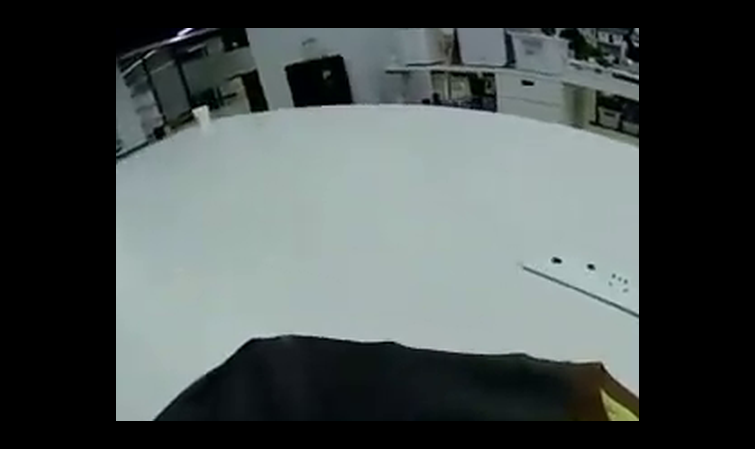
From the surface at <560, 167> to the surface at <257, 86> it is 120.6 inches.
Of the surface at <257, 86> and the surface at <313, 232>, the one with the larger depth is the surface at <257, 86>.
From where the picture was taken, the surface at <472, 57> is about 82.7 inches away.
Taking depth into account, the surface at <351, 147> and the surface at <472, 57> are 70.6 inches apart.
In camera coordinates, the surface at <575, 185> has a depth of 18.5 inches.
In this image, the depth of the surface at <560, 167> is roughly 20.7 inches.
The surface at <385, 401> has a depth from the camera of 8.0 inches.
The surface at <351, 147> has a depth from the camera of 26.7 inches.
